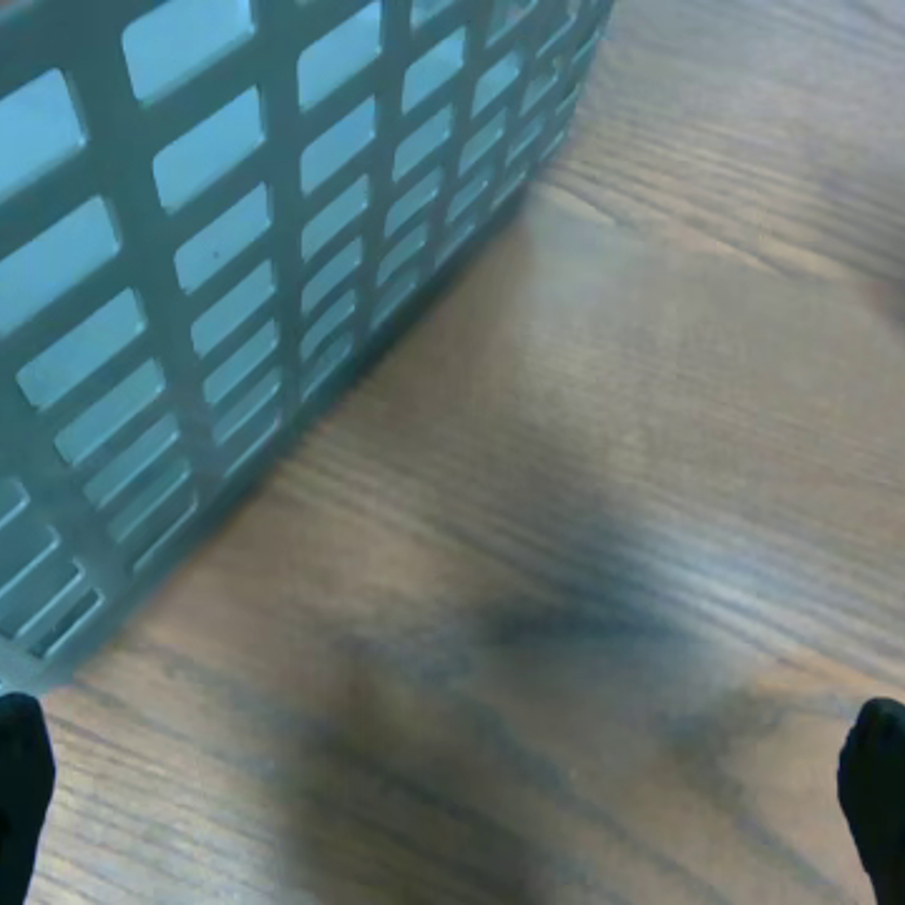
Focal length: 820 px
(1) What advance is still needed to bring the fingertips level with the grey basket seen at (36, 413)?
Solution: 0.064 metres
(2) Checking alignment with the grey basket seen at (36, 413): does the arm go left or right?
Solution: left
